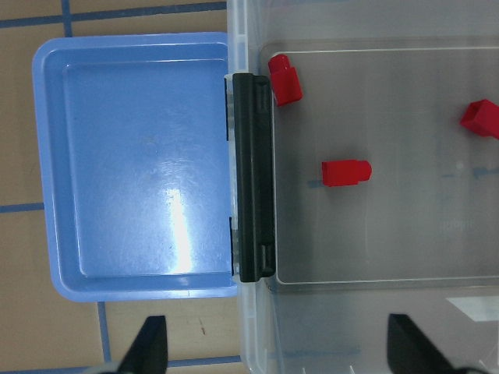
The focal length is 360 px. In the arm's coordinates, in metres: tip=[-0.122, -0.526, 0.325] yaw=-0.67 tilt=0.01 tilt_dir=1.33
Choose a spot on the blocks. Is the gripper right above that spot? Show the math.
Blocks: pixel (347, 172)
Going straight down, the gripper lands at: (266, 235)
Gap right in the picture ≈ 0.105 m
Gap up in the picture ≈ 0.048 m
Picture right, in the arm's axes = (cos(yaw), sin(yaw)) = (cos(-0.67), sin(-0.67)) = (0.784, -0.621)
Picture up, in the arm's axes = (-sin(yaw), cos(yaw)) = (0.621, 0.784)
Move = gap right × picture right + gap up × picture up = 0.105 × (0.784, -0.621) + 0.048 × (0.621, 0.784) = (0.112, -0.028) m
Target = tip + move = (-0.122, -0.526) + (0.112, -0.028) = (-0.010, -0.554) m
Distance to move = √(0.112² + (-0.028)²) = 0.115 m
Lined up (within 0.02 m)? 0.115 ≥ 0.02, so no
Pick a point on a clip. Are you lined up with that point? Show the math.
Clip: pixel (253, 175)
Going straight down, the gripper lands at: (266, 235)
Gap right in the picture ≈ -0.011 m
Gap up in the picture ≈ 0.054 m
Picture right, in the arm's axes = (cos(yaw), sin(yaw)) = (cos(-0.67), sin(-0.67)) = (0.784, -0.621)
Picture up, in the arm's axes = (-sin(yaw), cos(yaw)) = (0.621, 0.784)
Move = gap right × picture right + gap up × picture up = -0.011 × (0.784, -0.621) + 0.054 × (0.621, 0.784) = (0.025, 0.049) m
Target = tip + move = (-0.122, -0.526) + (0.025, 0.049) = (-0.097, -0.477) m
Distance to move = √(0.025² + 0.049²) = 0.055 m
Lined up (within 0.02 m)? 0.055 ≥ 0.02, so no
